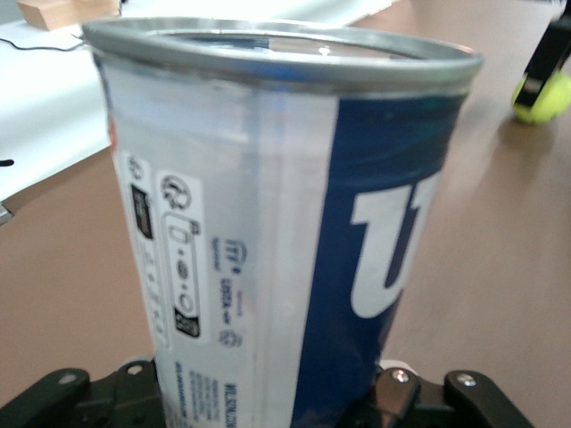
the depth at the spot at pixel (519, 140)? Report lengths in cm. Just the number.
45.3

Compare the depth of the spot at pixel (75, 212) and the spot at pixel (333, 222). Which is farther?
spot at pixel (75, 212)

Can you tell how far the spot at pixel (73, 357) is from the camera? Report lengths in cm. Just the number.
25.4

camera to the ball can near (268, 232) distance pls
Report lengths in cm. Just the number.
6.2

